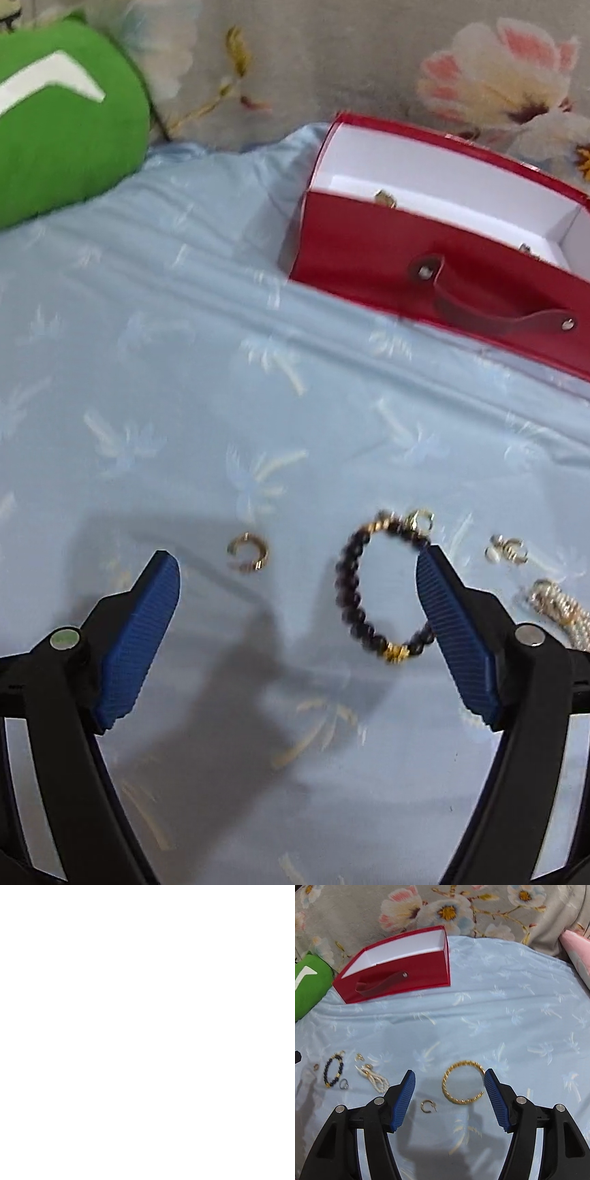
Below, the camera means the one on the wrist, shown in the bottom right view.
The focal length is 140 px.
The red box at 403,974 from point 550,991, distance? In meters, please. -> 0.37 m
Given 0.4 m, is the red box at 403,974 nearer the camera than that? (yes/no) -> Yes
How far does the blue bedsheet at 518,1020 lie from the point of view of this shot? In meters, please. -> 0.23 m
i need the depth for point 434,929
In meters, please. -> 0.40 m
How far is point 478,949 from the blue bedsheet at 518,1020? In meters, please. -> 0.31 m
